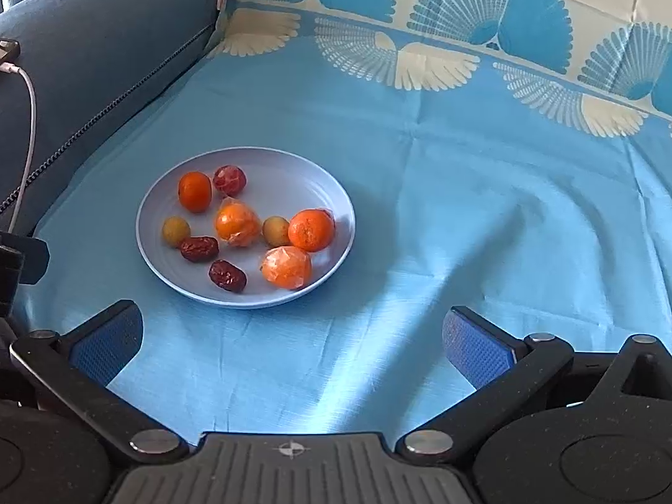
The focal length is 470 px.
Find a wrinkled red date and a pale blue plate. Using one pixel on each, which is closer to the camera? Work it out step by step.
Wrinkled red date: at (226, 276), depth ~ 36.3 cm
Pale blue plate: at (285, 184), depth ~ 46.1 cm
Comparison: 36.3 < 46.1
Answer: wrinkled red date
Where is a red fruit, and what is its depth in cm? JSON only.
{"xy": [229, 178], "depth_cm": 44.1}
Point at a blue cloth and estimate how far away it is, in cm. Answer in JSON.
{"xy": [512, 215], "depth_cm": 44.2}
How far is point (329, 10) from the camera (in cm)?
70.5
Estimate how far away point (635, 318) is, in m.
0.340
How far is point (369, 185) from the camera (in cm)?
47.8
